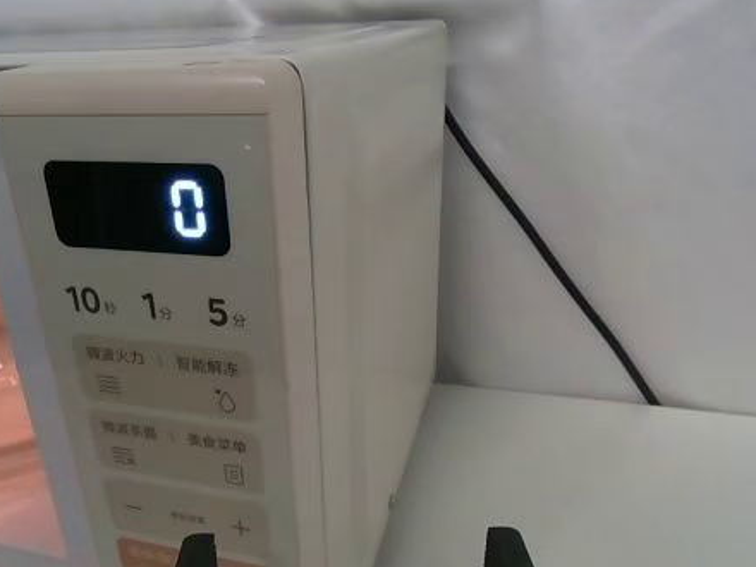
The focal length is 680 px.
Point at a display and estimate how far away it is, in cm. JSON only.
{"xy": [131, 207], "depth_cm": 17.3}
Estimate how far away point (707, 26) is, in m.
0.357
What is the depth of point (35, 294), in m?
0.196
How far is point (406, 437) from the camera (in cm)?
39.3
